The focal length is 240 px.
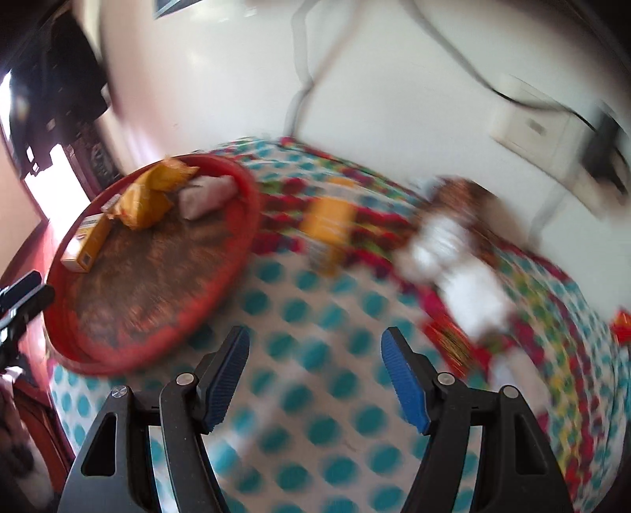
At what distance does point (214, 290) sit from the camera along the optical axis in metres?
0.167

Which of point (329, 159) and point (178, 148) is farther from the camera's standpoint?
point (178, 148)

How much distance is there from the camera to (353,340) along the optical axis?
0.589ft

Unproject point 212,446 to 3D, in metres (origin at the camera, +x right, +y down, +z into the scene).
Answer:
(-0.074, 0.129, 0.130)

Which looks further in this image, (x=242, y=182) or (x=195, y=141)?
(x=195, y=141)

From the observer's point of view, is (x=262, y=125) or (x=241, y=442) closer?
(x=241, y=442)

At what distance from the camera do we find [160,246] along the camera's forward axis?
24.4cm

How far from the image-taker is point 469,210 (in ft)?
0.625

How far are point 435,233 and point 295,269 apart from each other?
0.128 metres

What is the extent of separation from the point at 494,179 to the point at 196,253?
355 mm

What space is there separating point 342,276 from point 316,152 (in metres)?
0.235

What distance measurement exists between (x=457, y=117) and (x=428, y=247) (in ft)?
0.548

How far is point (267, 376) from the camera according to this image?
16.7 cm

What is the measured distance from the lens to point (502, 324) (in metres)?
0.144

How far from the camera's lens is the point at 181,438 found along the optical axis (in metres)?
0.045

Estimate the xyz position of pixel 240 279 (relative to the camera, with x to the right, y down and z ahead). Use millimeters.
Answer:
(-69, 10, 218)

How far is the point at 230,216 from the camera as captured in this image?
10.61 inches
